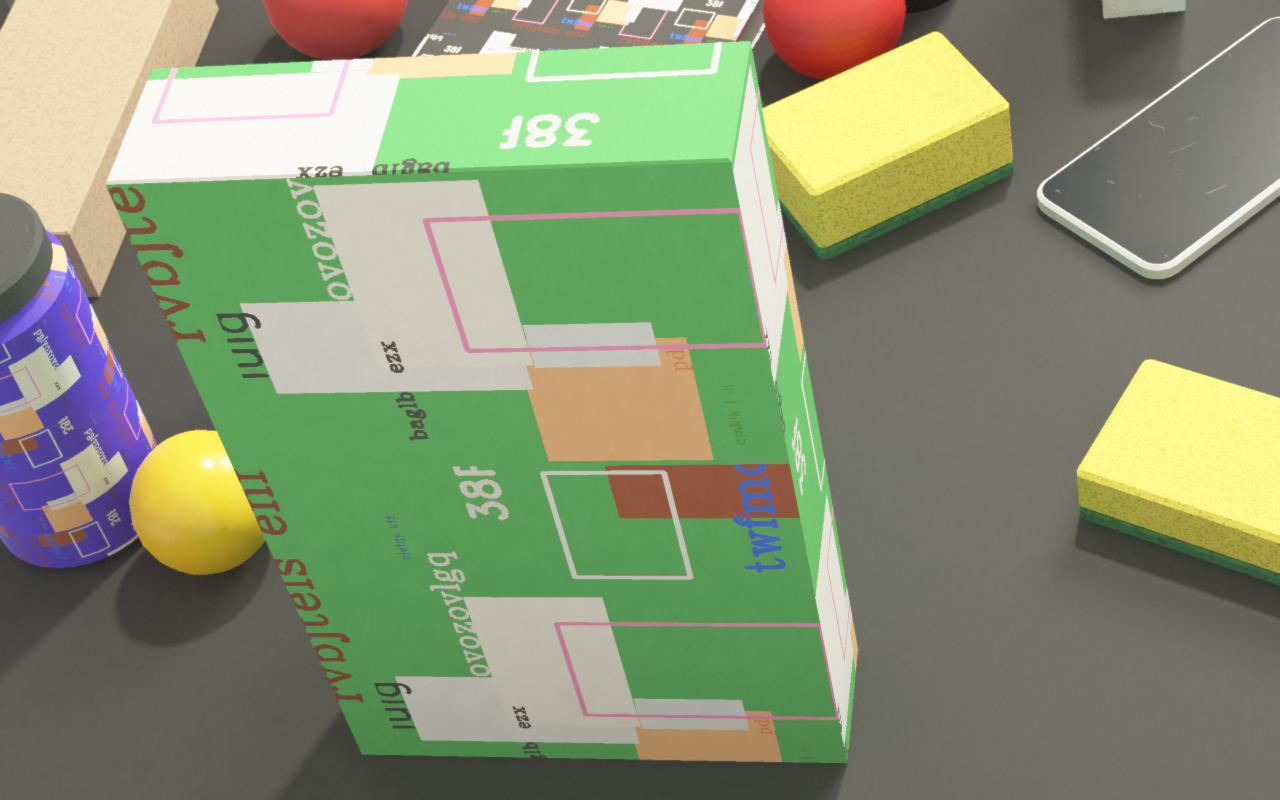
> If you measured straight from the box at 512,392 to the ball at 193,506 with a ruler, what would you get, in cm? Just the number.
24.1
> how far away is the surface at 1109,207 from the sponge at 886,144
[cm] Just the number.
9.6
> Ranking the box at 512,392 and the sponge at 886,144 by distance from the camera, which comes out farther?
sponge
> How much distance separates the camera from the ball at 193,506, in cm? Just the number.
92.8
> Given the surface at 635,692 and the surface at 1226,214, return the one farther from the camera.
surface at 1226,214
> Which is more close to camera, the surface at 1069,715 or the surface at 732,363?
surface at 732,363
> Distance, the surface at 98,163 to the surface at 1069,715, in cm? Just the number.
50.8
